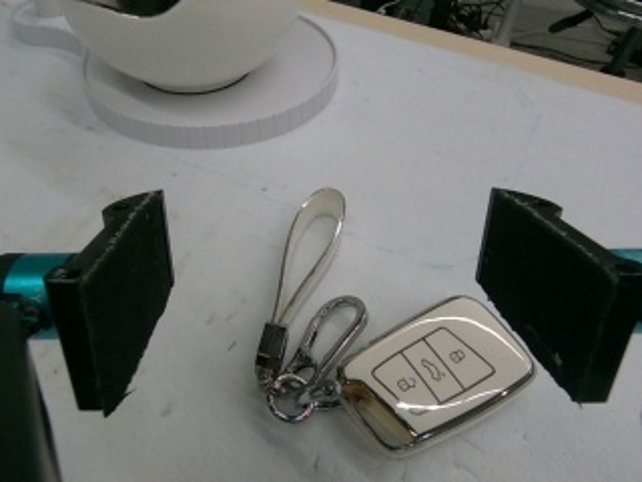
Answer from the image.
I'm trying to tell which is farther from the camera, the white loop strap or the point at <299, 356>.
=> white loop strap
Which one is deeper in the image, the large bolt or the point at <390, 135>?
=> Not in the image.
